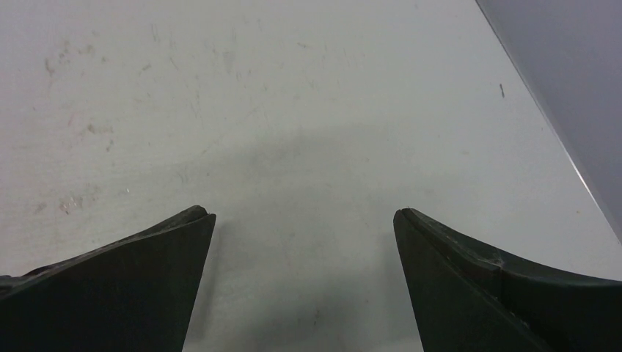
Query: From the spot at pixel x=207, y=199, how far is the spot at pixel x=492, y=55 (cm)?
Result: 26.5 centimetres
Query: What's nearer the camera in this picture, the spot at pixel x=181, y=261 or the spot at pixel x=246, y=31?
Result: the spot at pixel x=181, y=261
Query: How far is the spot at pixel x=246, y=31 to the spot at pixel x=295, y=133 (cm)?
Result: 9.0 centimetres
